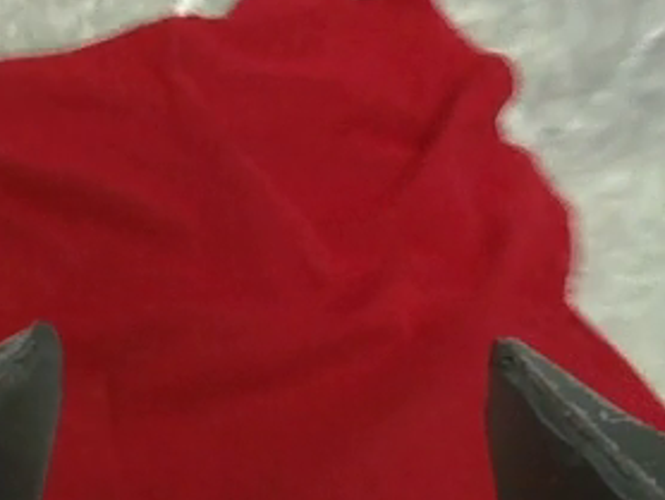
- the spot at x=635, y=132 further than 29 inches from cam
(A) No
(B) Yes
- (A) No
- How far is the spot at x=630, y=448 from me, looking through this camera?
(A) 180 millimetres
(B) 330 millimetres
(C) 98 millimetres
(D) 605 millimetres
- (C) 98 millimetres
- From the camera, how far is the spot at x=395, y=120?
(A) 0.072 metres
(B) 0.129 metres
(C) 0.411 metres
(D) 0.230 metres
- (C) 0.411 metres
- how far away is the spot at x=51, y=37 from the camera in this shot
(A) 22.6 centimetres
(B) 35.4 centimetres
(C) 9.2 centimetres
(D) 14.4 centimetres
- (B) 35.4 centimetres
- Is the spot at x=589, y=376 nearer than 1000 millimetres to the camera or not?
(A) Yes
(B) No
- (A) Yes
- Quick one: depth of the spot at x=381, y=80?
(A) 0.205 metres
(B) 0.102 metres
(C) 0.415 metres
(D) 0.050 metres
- (C) 0.415 metres
